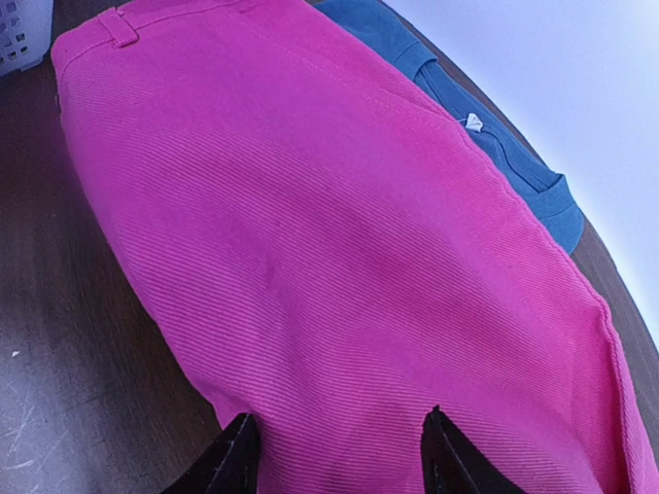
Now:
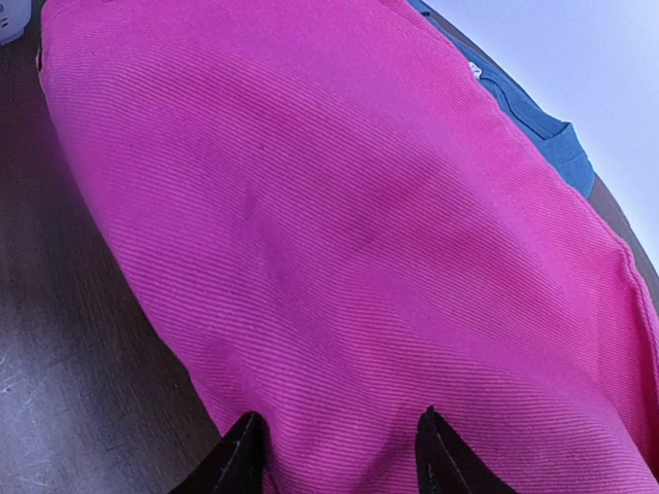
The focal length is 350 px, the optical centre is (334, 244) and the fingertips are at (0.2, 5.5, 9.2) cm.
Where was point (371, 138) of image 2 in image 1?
[372, 218]
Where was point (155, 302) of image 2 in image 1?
[191, 357]
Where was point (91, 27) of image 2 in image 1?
[113, 90]
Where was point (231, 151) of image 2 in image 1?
[252, 227]
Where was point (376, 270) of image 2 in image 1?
[375, 329]
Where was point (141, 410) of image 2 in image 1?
[172, 442]
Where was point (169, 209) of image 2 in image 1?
[201, 280]
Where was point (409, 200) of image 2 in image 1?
[405, 271]
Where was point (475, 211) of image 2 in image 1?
[463, 279]
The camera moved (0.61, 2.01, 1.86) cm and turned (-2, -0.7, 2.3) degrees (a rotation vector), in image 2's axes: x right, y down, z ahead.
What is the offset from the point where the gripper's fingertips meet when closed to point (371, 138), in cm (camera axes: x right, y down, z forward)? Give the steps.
In image 1: (372, 218)
Lens distortion: small
With the camera's turn undone = (372, 218) rotated by (2, 0.7, -2.3) degrees = (375, 204)
Shift in y = 204 - 138 = 66 px
Pixels from centre = 204 - 244 = -40 px
Depth = (focal length * move down - pixels from centre * move ahead) / shift = (350 * 2.01 - (-40) * 1.86) / 66 = (703.5 - (-74.4)) / 66 = 777.9 / 66 = 11.8 cm
Right of the camera = (x - centre x) * depth / focal length = (371 - 334) * 11.8 / 350 = 1.2 cm
Down from the camera = (y - centre y) * depth / focal length = (138 - 244) * 11.8 / 350 = -3.6 cm
From the fingertips = (right, down, depth) - fingertips = (1.2, -3.6, 11.8) - (0.2, 5.5, 9.2) = (1.0, -9.1, 2.6) cm
Between the fingers? no
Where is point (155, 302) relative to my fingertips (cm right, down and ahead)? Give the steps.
In image 1: (191, 357)
Lens distortion: too large to triangulate
Depth ≈ 9.0 cm
Right of the camera ≈ -5.1 cm
Down from the camera ≈ 1.6 cm
From the fingertips = (right, down, depth) - fingertips = (-5.1, 1.6, 9.0) - (0.2, 5.5, 9.2) = (-5.3, -3.9, -0.2) cm
Between the fingers? no
